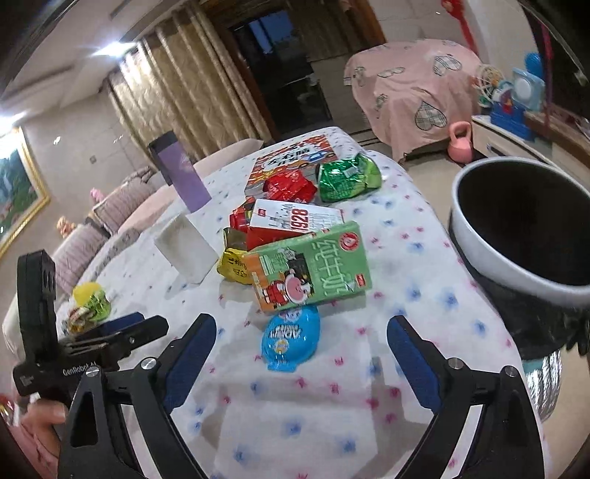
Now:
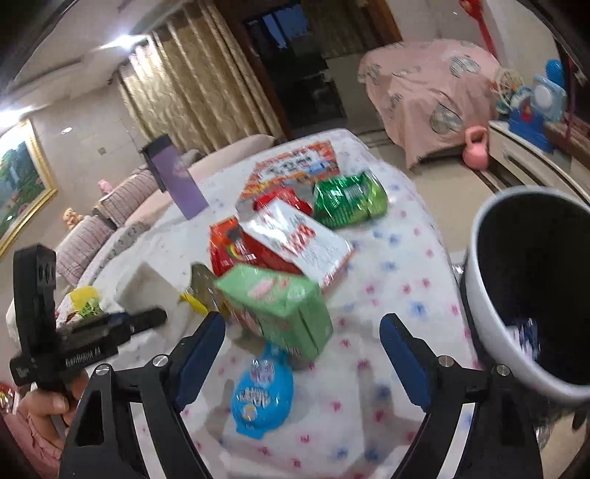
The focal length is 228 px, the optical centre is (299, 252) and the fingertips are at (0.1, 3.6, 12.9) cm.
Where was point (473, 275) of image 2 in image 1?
[458, 219]
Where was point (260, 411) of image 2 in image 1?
[292, 342]
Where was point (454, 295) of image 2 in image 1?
[444, 236]
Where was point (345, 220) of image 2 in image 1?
[347, 193]
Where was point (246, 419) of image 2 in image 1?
[279, 353]
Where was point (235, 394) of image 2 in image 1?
[266, 334]
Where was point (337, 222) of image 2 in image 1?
[340, 195]
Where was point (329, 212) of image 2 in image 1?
[333, 186]
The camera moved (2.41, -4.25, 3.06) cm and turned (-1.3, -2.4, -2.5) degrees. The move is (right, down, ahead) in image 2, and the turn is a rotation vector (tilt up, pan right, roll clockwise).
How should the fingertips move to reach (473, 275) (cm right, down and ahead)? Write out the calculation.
Same point in image 1: (458, 219)
Lens distortion: too large to triangulate
Estimated depth ≈ 11.5 cm
Right of the camera ≈ 11.2 cm
Down from the camera ≈ 1.5 cm
Offset = (right, down, depth) − fingertips = (11.2, 1.5, 11.5) − (0.1, 3.6, 12.9) = (11.1, -2.1, -1.4) cm
If I closed now, would that point be between the fingertips? no
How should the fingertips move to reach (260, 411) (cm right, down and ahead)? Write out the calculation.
Same point in image 1: (292, 342)
Lens distortion: too large to triangulate
Estimated depth ≈ 11.6 cm
Right of the camera ≈ -2.5 cm
Down from the camera ≈ 10.0 cm
Offset = (right, down, depth) − fingertips = (-2.5, 10.0, 11.6) − (0.1, 3.6, 12.9) = (-2.6, 6.4, -1.3) cm
If I closed now, would that point be between the fingertips? no
